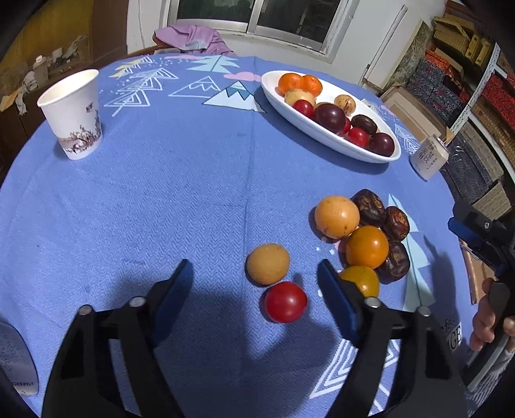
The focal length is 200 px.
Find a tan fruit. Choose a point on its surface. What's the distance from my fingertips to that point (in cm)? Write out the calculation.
Where the fingertips would meet: at (254, 263), depth ≈ 13.1 cm
Tan fruit: at (267, 264), depth ≈ 12.0 cm
Ahead = object depth − fingertip depth = 12.0 − 13.1 = -1.1 cm
Right of the fingertips ≈ 0.8 cm
Down from the fingertips ≈ -0.2 cm
Straight-line distance = √(ahead² + right² + down²) = √((-1.1)² + 0.8² + (-0.2)²) = 1.4 cm
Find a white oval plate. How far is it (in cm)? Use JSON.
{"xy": [322, 130], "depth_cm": 19.5}
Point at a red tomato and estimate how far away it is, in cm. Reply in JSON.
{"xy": [285, 301], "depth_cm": 10.8}
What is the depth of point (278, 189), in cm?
18.2
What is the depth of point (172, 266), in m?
0.124
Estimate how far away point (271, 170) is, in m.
0.193
